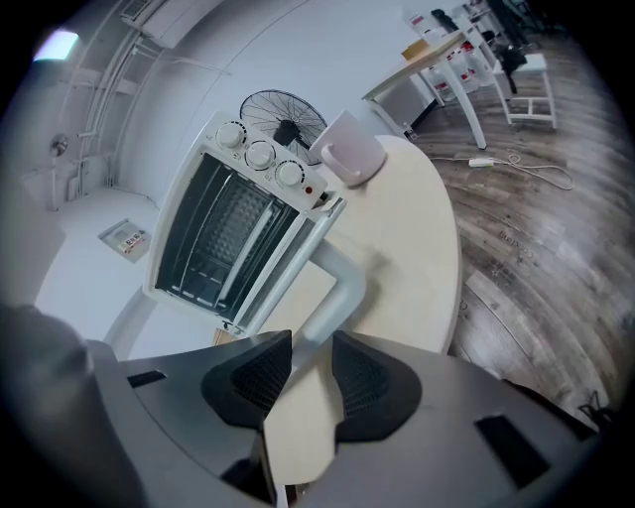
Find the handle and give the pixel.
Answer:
[332, 297]

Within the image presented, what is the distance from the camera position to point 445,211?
0.085 meters

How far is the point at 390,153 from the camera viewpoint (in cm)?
18.1

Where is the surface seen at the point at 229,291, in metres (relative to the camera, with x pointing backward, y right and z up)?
(-0.331, -0.207, -0.084)

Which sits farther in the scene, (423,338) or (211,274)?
(211,274)

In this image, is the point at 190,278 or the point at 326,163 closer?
the point at 326,163

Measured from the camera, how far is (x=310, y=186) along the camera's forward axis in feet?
0.852

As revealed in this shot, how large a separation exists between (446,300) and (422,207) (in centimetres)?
7.7

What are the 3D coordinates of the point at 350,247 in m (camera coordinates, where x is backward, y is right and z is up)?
(-0.160, 0.039, 0.010)

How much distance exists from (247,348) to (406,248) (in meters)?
0.124

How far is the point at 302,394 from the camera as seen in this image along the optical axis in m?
0.107

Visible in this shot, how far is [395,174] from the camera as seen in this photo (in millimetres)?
152

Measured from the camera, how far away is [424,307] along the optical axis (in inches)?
2.90

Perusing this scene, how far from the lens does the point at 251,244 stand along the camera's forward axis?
0.307 m

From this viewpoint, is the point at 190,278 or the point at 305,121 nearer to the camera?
the point at 190,278

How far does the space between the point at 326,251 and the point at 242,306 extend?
0.292 metres

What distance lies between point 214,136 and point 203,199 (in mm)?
113

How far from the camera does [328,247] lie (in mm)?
107
